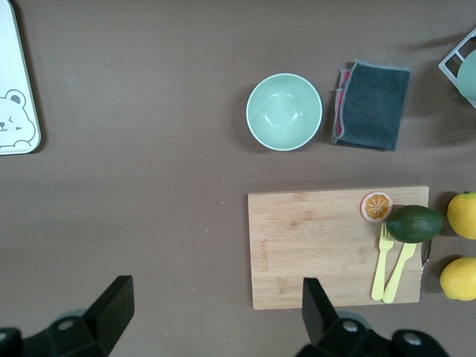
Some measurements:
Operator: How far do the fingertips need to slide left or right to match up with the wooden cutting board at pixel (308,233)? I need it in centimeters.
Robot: 14 cm right.
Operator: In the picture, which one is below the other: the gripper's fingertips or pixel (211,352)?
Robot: Pixel (211,352).
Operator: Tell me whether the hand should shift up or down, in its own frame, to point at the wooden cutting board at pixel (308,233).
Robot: Down.
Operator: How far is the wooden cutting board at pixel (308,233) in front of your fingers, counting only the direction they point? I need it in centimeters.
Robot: Around 36 cm.
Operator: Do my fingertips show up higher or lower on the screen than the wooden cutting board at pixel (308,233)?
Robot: Lower.
